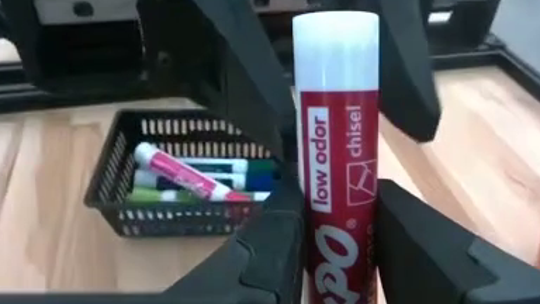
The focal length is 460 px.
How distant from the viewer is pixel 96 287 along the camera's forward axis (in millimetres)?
334

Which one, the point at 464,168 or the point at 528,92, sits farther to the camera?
the point at 528,92

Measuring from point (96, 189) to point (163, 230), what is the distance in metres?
0.058

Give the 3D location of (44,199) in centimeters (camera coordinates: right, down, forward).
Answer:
(-18.8, 3.8, 39.3)

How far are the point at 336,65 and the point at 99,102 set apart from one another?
1.486 ft

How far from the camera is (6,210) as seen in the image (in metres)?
0.383

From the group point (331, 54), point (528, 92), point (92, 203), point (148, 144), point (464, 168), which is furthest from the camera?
point (528, 92)

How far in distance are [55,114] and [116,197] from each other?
0.545ft

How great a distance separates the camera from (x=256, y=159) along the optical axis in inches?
16.03

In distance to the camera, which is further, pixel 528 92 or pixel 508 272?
pixel 528 92

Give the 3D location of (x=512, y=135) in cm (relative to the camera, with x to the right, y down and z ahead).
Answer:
(26.6, -1.8, 48.3)

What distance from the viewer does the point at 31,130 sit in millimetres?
459

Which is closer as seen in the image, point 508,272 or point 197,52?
point 508,272

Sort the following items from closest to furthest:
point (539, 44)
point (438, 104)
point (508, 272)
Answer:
point (508, 272) → point (438, 104) → point (539, 44)

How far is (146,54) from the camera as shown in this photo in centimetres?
15.0

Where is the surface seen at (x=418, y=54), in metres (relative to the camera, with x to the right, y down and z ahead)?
(0.040, -0.026, 0.119)

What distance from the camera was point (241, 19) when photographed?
12.3cm

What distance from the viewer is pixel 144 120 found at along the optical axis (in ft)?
1.338

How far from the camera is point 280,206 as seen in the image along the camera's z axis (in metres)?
0.090

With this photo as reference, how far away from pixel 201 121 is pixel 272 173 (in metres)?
0.079

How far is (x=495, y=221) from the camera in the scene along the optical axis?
39.2 cm

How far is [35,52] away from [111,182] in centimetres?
22.1

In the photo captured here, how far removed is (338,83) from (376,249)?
3.7cm
